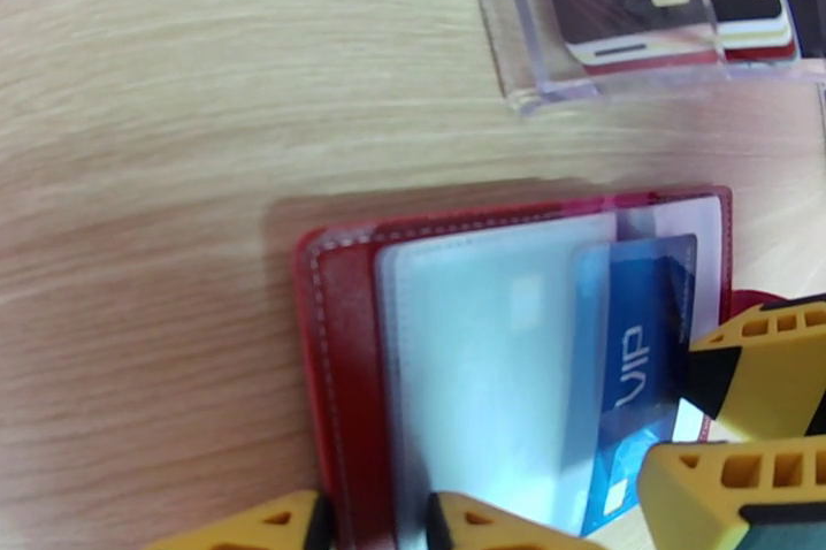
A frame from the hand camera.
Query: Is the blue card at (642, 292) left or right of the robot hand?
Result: Right
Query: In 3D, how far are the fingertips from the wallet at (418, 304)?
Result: 0.044 metres
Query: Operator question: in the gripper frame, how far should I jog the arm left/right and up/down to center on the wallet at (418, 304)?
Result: Right 0.006 metres, up 0.041 metres
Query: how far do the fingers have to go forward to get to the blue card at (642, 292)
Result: 0.033 metres
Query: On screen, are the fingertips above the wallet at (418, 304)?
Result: No
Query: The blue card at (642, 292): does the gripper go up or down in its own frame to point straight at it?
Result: Up
